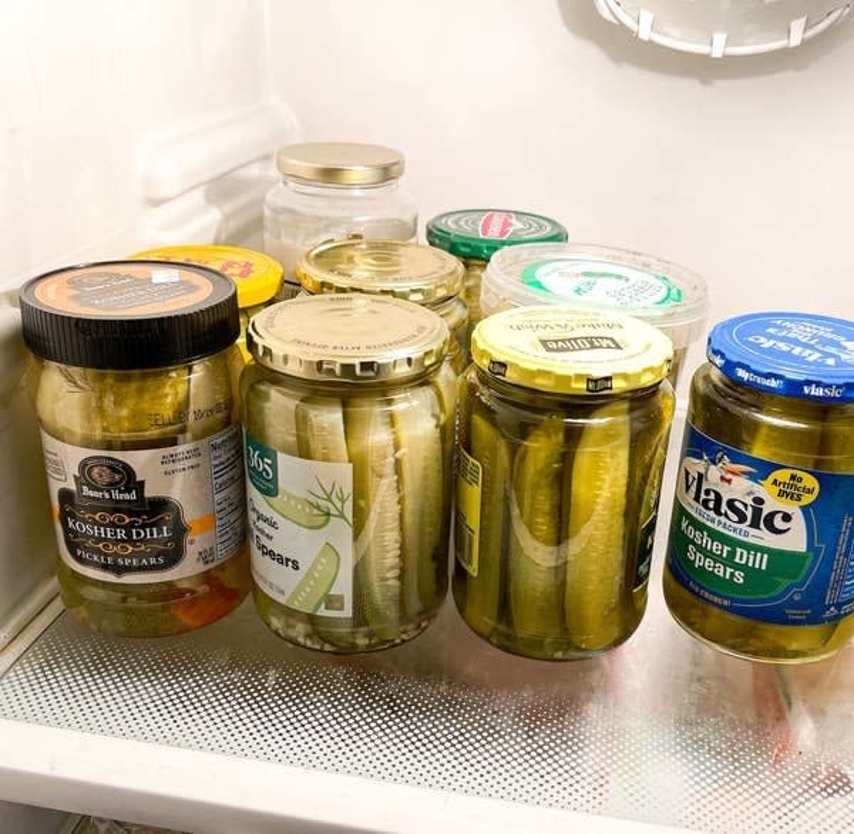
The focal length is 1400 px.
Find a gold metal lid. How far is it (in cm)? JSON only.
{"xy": [348, 338], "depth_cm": 58.8}
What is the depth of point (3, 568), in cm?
65.8
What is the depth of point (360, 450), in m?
0.582
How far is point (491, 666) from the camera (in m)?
0.647
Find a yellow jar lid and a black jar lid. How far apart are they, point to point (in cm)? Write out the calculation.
Yellow jar lid: at (571, 350), depth ≈ 58.2 cm
Black jar lid: at (128, 315), depth ≈ 58.6 cm
Gap in the image plane ≈ 18.6 cm
Depth gap = 58.6 − 58.2 = 0.4 cm
Straight-line distance = √(gap in the image plane² + depth gap²) = √(18.6² + 0.4²) = 18.6 cm
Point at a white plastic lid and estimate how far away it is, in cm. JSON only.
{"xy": [597, 283], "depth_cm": 70.4}
